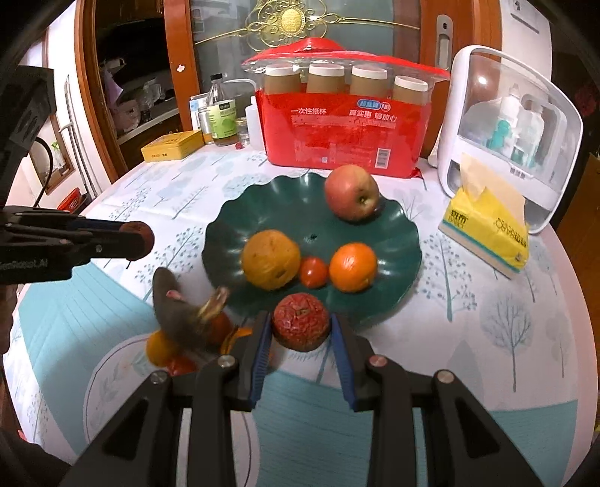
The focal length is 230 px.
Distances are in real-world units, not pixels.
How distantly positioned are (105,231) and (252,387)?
0.434ft

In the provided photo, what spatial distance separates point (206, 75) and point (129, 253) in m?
0.670

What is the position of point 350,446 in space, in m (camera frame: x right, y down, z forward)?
(0.037, 0.144, 0.127)

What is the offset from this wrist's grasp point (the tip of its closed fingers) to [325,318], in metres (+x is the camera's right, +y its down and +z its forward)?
(0.012, -0.005, -0.014)

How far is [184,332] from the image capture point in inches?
5.32

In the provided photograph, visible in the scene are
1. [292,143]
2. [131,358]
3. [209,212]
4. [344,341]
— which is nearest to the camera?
[344,341]

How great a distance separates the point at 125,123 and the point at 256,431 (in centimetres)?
163.4

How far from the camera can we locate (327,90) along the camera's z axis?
0.278 metres

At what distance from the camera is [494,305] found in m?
0.195

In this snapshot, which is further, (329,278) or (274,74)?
(274,74)

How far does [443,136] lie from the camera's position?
31.1 centimetres

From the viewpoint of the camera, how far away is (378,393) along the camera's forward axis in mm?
66

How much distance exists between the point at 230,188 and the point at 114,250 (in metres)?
0.278

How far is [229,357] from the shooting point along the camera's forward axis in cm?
7.9

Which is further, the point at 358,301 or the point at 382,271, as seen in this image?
the point at 382,271

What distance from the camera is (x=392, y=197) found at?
1.100 feet

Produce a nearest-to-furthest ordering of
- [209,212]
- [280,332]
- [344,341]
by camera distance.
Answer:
[344,341], [280,332], [209,212]

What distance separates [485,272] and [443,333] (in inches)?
4.77

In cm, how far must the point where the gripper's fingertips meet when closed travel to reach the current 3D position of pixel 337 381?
8.0

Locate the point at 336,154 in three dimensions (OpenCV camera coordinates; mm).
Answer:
(61, -179, 364)

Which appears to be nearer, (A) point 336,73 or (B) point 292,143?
(A) point 336,73

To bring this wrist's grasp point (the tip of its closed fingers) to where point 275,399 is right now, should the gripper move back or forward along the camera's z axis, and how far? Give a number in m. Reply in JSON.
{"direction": "forward", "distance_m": 0.028}

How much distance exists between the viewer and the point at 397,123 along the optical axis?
29.1cm

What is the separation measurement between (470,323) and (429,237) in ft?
0.426

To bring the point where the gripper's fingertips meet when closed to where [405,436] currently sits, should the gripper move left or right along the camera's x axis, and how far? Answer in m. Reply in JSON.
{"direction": "right", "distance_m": 0.027}

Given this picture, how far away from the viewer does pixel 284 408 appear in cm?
15.2

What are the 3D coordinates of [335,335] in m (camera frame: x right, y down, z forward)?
(0.017, 0.037, 0.105)
